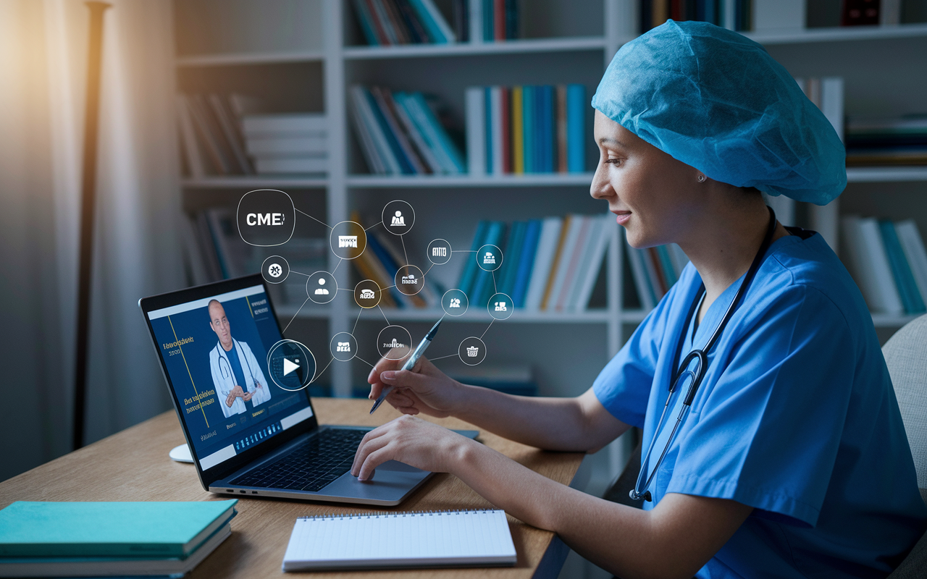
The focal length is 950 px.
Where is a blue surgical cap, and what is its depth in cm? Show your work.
Pixel: (724, 111)
Edge pixels: (615, 56), (844, 174)
Size in the image = sqrt((844 - 615)^2 + (174 - 56)^2) = 258 px
Real size ≈ 26.2 cm
Depth = focal length * real size / size in the image = 950 * 26.2 / 258 = 96.5 cm
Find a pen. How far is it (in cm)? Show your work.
Pixel: (410, 362)
Edge pixels: (371, 413), (443, 318)
Size in the image = sqrt((443 - 371)^2 + (413 - 318)^2) = 119 px
Real size ≈ 13.3 cm
Depth = focal length * real size / size in the image = 950 * 13.3 / 119 = 106.2 cm
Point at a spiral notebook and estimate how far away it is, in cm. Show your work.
Pixel: (401, 540)
Edge pixels: (287, 548), (510, 536)
Size in the image = sqrt((510 - 287)^2 + (548 - 536)^2) = 223 px
Real size ≈ 20.0 cm
Depth = focal length * real size / size in the image = 950 * 20.0 / 223 = 85.2 cm
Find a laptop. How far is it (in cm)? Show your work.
Pixel: (256, 402)
Edge pixels: (158, 297), (381, 505)
Size in the image = sqrt((381 - 158)^2 + (505 - 297)^2) = 305 px
Real size ≈ 33.0 cm
Depth = focal length * real size / size in the image = 950 * 33.0 / 305 = 102.8 cm
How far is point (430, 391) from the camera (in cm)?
112.9
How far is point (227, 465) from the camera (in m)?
0.997
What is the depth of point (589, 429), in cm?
115.5
